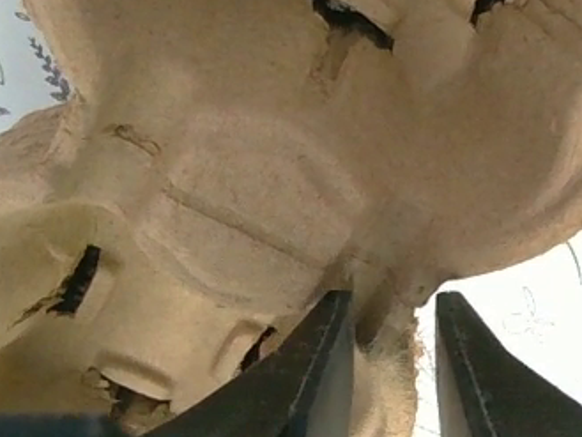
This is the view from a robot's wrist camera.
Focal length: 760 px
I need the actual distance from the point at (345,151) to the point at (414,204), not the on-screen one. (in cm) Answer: 1.6 centimetres
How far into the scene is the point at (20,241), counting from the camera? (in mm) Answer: 146 millimetres
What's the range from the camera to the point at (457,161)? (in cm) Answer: 12.9 centimetres
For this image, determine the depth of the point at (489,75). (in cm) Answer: 12.4 centimetres
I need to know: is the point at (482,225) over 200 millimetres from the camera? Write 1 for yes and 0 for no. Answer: 0
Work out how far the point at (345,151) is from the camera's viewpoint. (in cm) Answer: 13.6 centimetres
